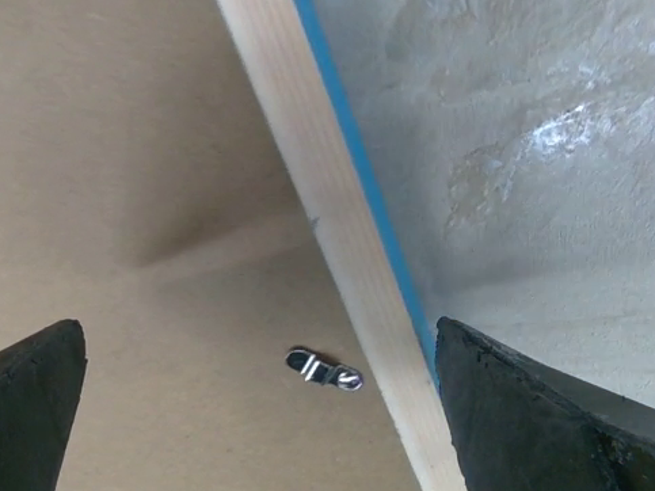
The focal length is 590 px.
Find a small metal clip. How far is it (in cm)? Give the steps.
Pixel: (324, 373)
Opposite edges: (286, 356), (361, 387)
Apparent size = √((361 - 286)² + (387 - 356)²) = 81 px
Real size ≈ 2.5 cm
Depth = focal length · real size / apparent size = 590 · 2.5 / 81 = 18.2 cm
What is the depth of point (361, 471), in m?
0.198
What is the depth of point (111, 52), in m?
0.146
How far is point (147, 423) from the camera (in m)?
0.206
